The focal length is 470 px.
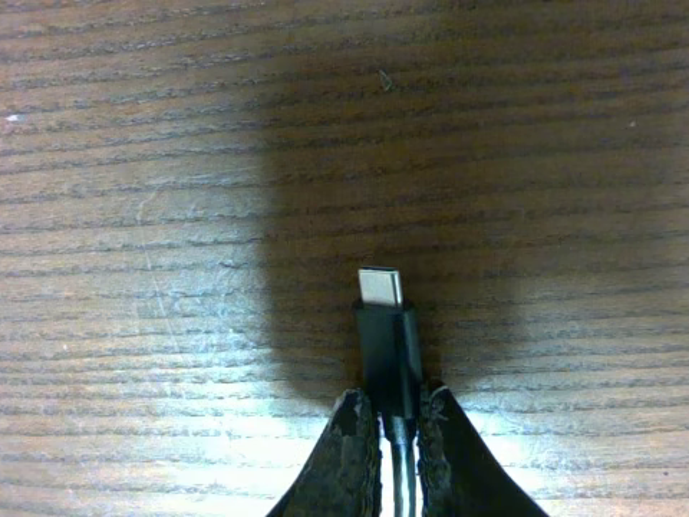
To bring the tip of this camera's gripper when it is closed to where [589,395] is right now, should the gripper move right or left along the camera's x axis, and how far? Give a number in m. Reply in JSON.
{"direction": "right", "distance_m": 0.043}

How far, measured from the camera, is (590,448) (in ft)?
0.314

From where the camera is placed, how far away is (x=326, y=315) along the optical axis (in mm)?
93

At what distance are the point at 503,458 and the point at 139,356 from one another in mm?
80

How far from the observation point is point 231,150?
8.5cm

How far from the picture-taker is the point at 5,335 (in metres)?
0.102

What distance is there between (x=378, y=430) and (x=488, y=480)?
0.111ft

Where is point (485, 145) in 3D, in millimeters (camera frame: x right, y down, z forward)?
(25, -20, 80)

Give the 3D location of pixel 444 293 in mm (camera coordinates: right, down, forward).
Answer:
(19, 7, 89)

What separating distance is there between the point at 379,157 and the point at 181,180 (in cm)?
3.7

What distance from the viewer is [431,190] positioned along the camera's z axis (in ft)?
0.273

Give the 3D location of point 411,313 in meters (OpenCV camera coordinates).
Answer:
(0.013, 0.010, 0.087)

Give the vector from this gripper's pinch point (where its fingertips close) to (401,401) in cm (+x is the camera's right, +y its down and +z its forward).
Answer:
(0.3, -0.7, -0.5)

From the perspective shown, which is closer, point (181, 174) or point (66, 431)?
point (181, 174)

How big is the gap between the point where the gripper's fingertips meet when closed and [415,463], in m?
0.027

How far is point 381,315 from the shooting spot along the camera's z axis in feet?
0.283

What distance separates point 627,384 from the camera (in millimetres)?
90

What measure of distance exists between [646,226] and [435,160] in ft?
0.134

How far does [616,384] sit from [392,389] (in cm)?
4.6

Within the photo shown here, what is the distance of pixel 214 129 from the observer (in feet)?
0.277

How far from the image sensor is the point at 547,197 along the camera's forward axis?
0.081m

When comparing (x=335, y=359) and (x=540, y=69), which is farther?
(x=335, y=359)

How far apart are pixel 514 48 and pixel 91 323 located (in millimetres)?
96

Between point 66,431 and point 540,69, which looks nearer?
point 540,69
